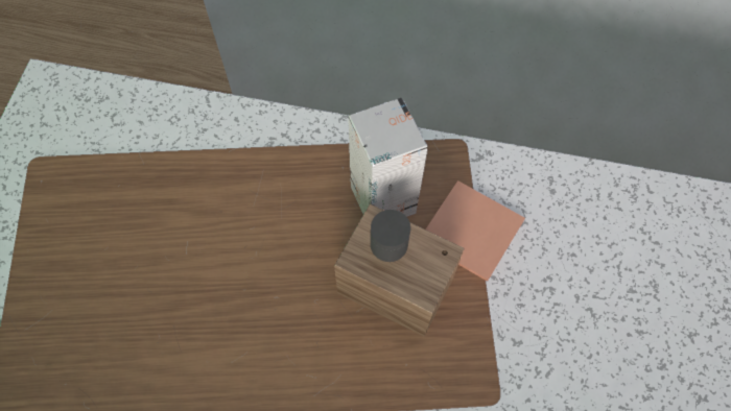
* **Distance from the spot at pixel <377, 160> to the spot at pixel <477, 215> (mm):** 138 mm
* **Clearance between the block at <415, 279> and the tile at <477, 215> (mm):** 12 mm
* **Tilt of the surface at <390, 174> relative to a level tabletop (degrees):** 90°
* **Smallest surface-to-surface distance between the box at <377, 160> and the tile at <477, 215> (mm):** 15 mm
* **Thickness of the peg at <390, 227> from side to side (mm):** 28 mm
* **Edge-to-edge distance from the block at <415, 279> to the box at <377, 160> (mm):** 6 mm
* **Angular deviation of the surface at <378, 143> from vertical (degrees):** 90°
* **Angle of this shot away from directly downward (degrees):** 26°
